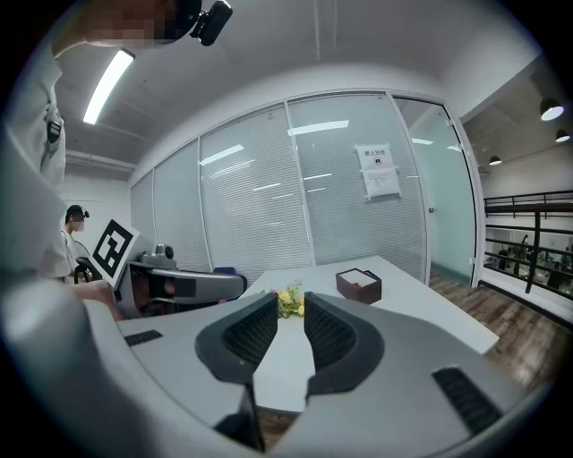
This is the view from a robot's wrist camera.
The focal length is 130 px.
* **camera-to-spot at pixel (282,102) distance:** 44 inches
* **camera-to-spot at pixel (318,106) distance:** 42 inches
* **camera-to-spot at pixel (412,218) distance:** 38 inches
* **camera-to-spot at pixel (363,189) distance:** 41 inches
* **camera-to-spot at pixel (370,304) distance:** 19 inches
